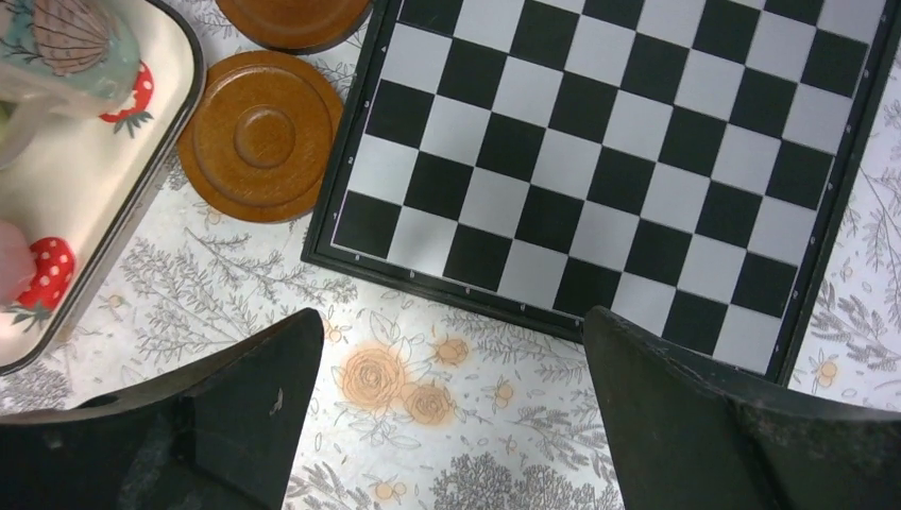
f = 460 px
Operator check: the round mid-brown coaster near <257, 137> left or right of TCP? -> left
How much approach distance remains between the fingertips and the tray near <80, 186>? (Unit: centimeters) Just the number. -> 14.8
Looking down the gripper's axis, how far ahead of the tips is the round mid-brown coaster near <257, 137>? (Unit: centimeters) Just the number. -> 16.7
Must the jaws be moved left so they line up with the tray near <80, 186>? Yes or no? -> Yes.
